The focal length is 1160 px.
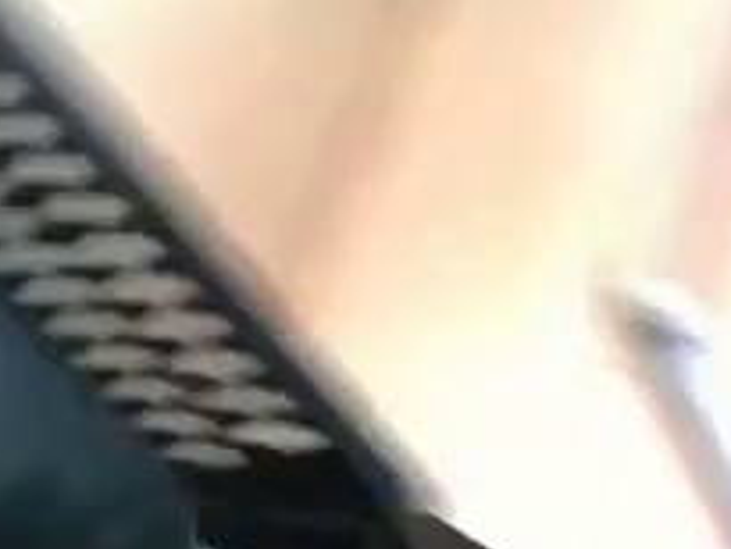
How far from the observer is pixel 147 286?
160mm

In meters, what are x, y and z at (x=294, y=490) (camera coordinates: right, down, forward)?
(-0.011, 0.032, 0.170)

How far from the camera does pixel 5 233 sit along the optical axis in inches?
6.79

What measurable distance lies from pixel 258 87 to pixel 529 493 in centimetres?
9.2

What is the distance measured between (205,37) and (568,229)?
0.081m

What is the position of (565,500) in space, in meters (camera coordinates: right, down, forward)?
(0.037, 0.044, 0.227)

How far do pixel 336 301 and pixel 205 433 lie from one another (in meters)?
0.045

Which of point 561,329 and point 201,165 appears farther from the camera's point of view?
point 561,329

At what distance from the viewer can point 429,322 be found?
219mm

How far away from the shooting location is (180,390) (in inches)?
6.77

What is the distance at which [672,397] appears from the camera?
0.791 feet

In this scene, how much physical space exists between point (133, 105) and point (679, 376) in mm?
122

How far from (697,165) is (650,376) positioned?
0.151 feet

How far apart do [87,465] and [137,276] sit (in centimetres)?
4.3

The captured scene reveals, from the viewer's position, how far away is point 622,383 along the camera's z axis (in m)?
0.236

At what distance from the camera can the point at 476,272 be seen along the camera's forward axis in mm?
225

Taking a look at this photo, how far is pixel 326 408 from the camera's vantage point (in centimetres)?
15.4

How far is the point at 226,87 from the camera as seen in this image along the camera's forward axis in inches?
8.16

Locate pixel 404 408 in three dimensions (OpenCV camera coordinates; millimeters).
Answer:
(6, 25, 214)
